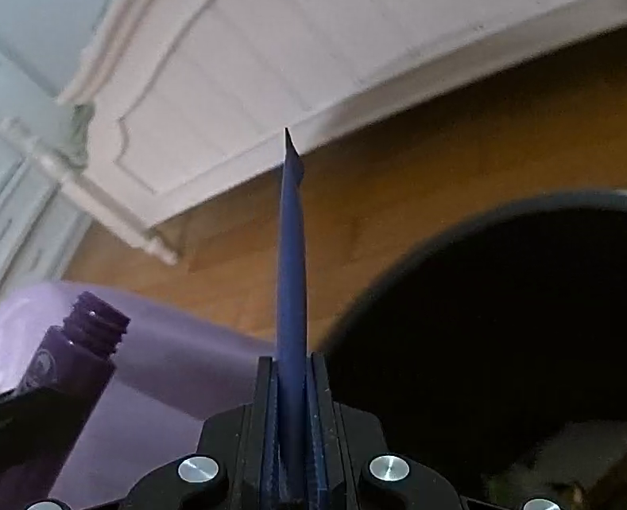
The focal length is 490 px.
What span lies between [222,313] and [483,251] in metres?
1.03

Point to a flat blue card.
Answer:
(293, 285)

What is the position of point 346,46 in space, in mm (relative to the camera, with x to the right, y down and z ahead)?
(66, -397, 880)

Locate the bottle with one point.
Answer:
(77, 356)

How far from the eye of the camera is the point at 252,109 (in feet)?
3.43

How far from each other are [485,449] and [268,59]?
818 millimetres

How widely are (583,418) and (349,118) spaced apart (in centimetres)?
80.3

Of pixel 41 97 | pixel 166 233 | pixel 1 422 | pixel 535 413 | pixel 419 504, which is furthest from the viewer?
pixel 41 97

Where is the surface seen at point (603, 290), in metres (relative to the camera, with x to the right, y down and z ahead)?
(0.171, 0.020, 0.253)

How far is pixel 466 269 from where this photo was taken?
0.898 feet

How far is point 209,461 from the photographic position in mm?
83

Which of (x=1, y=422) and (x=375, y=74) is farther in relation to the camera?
(x=375, y=74)

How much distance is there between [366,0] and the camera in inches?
31.10

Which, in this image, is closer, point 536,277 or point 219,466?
point 219,466

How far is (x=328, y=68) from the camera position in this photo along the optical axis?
3.051 ft

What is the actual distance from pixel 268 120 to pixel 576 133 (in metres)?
0.65

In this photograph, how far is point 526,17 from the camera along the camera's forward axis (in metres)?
0.75

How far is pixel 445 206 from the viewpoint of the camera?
94.4cm

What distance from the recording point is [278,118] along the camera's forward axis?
1059 mm
